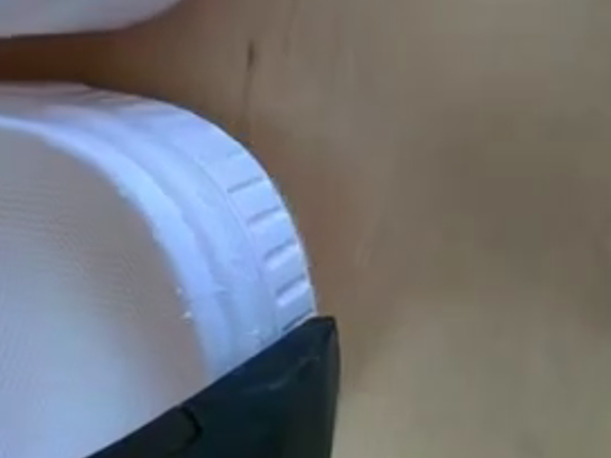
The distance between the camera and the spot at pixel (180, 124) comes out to 11.6cm.
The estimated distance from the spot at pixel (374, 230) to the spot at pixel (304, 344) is 2.3cm.
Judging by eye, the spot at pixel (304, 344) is 9.6cm from the camera.
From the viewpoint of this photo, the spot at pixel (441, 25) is 9.7cm away.
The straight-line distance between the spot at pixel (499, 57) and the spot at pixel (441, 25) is 0.9cm.
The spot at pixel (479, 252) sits 10.4cm from the camera.
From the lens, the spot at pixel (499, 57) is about 9.5cm away.
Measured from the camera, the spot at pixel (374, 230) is 11.0cm away.
